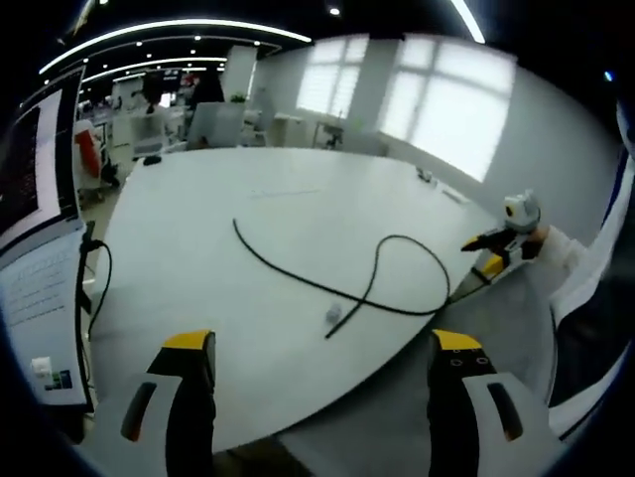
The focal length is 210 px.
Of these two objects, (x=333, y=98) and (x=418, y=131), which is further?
(x=333, y=98)

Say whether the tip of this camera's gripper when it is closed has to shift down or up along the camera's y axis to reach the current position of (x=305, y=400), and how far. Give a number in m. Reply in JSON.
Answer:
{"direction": "down", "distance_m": 0.158}

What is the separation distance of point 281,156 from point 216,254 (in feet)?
2.583

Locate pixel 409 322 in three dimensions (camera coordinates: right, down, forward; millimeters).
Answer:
(177, 164, 370)

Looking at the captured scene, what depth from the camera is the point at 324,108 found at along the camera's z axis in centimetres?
316.7

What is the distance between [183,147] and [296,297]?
5.226ft

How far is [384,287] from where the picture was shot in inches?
17.27

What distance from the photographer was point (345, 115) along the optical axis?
113.83 inches

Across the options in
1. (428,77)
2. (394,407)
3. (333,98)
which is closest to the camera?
(394,407)

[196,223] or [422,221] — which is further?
[422,221]

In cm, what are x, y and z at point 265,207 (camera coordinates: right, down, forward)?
(-15.8, -9.4, 58.5)

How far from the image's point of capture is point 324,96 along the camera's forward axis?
307.1 centimetres

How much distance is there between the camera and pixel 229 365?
0.236 metres

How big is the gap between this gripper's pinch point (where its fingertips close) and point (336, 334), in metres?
0.230

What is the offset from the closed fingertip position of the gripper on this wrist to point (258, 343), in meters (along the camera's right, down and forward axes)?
(-0.096, 0.095, 0.162)

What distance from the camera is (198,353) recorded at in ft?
0.239

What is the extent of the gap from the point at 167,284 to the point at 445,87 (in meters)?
2.893

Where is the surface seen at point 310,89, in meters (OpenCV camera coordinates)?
(-0.198, -2.859, 3.270)

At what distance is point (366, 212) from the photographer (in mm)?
715

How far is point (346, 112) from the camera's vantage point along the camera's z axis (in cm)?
285.5

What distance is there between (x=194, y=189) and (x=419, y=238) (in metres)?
0.764

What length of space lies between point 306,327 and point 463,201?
162.3cm

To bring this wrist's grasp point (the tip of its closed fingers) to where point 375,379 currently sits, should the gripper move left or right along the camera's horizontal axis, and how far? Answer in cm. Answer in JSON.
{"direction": "right", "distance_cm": 8.6}

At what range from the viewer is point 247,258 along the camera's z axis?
0.411 m

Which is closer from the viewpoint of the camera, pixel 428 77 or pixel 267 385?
pixel 267 385

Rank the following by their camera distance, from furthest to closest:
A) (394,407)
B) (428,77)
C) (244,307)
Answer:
(428,77)
(244,307)
(394,407)

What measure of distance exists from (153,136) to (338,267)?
246.1 cm
